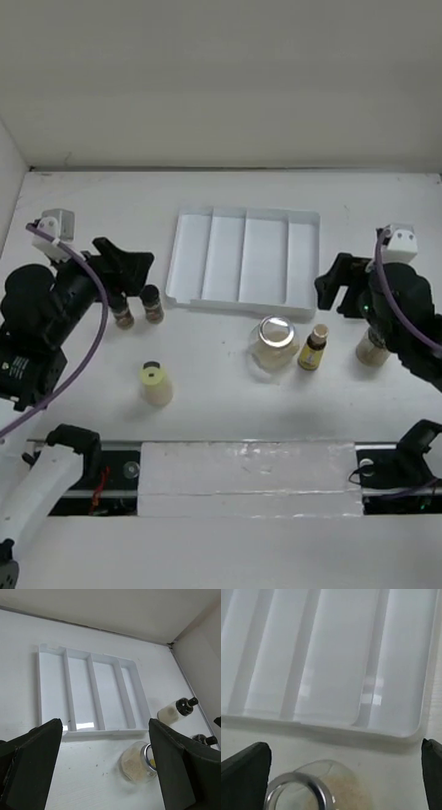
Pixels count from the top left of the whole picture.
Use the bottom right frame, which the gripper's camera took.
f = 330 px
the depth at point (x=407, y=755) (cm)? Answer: 36.4 centimetres
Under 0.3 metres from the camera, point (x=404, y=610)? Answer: Nope
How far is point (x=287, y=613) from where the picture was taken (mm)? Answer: 488 millimetres
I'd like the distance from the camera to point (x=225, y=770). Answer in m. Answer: 0.109 metres
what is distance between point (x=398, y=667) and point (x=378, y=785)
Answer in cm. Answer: 13.9 centimetres
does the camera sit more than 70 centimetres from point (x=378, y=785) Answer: Nope
